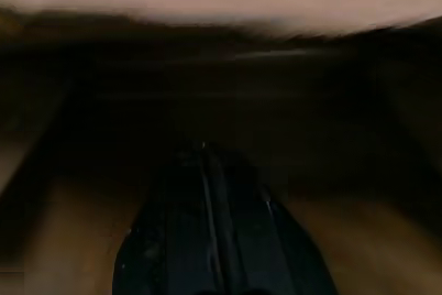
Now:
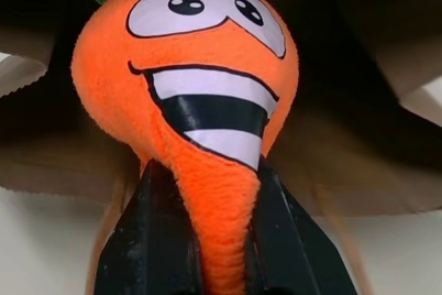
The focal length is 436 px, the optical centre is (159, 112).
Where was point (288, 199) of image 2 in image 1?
on the gripper
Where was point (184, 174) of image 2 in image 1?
moved
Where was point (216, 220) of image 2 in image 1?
moved
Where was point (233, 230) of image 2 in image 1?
moved
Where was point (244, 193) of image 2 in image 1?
moved
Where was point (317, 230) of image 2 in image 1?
on the gripper
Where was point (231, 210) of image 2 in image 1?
moved
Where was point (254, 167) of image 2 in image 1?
on the gripper
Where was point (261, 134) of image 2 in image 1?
on the gripper
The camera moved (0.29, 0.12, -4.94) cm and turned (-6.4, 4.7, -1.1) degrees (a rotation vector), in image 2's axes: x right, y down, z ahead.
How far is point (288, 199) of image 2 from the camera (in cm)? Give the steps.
Match in image 1: it moves with the camera, so can't triangulate
Depth ≈ 6.8 cm
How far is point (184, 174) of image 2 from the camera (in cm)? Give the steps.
Match in image 1: it moved, so can't triangulate
Depth ≈ 7.1 cm
